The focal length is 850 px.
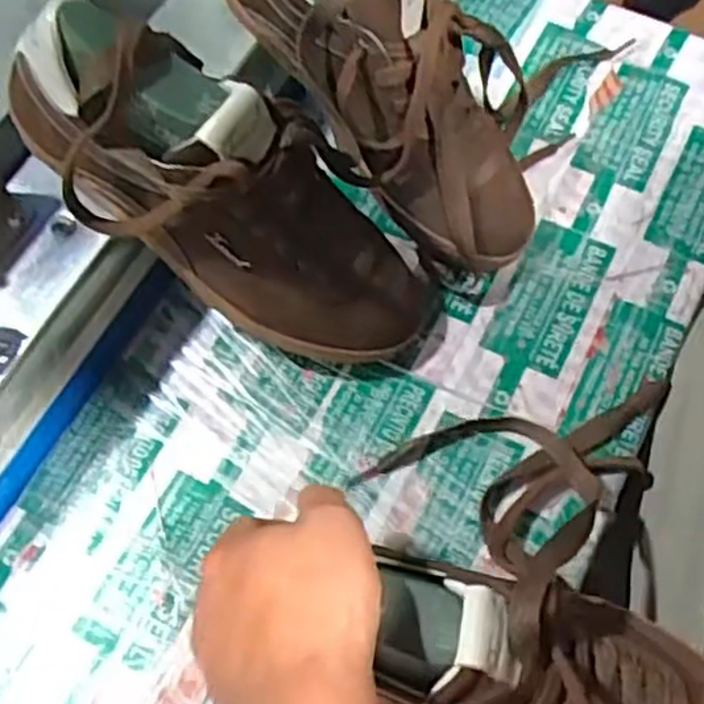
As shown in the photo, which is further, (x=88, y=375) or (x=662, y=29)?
(x=662, y=29)

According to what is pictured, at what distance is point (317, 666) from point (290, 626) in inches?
0.93

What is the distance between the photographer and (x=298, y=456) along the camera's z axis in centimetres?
52.1

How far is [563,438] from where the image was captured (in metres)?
0.515

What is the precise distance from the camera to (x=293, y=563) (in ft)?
1.166

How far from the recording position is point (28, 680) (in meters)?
0.466

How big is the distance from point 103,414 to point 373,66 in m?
0.266

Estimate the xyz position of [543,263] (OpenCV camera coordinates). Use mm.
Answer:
(130, -60, 577)

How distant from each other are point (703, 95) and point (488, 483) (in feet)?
1.133

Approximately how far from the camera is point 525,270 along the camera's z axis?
1.882 feet

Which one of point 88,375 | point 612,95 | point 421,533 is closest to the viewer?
point 421,533

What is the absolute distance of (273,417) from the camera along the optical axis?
534 millimetres

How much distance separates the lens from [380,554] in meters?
0.425

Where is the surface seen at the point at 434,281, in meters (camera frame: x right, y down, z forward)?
(0.055, -0.047, 0.571)

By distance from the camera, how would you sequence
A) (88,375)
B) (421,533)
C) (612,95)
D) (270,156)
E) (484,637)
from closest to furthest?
(484,637) < (270,156) < (421,533) < (88,375) < (612,95)

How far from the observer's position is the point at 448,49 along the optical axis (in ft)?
1.636

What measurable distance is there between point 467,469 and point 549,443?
0.052 m

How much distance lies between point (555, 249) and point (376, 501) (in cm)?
21.5

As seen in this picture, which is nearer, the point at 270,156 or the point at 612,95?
the point at 270,156

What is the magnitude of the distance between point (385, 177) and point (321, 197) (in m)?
0.057

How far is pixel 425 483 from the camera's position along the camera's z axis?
1.677 feet

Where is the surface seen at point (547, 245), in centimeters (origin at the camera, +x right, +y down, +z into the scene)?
(13.3, -7.2, 58.3)

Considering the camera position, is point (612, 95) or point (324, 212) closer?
point (324, 212)
